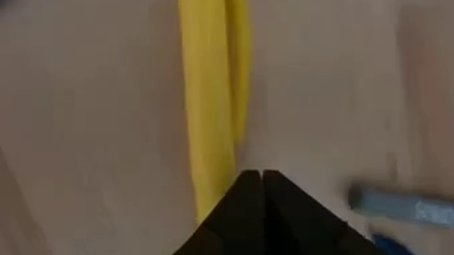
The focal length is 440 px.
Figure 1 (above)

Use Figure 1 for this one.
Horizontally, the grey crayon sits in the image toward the right.
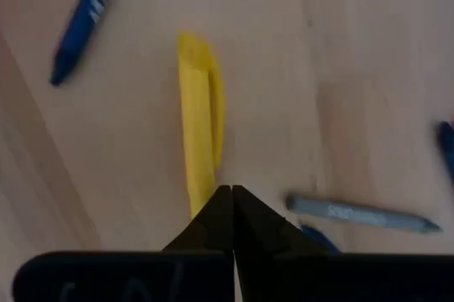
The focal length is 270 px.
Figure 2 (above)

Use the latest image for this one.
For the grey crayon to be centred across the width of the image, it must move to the left.
